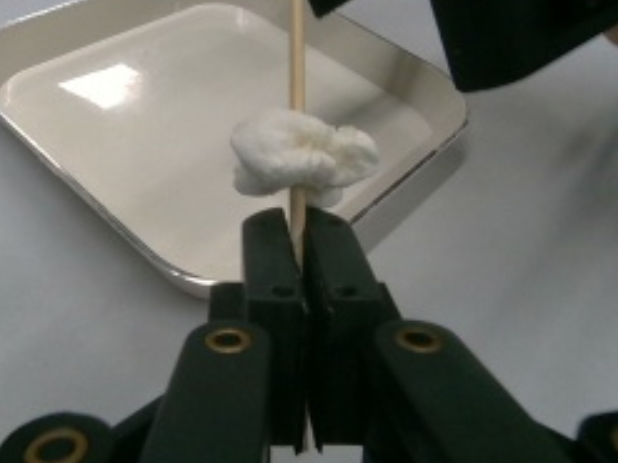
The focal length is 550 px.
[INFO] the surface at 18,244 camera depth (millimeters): 154
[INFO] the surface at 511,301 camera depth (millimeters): 183
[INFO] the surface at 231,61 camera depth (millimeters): 236
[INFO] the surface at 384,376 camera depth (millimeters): 68
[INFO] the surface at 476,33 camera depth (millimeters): 105
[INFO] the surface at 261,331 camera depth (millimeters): 72
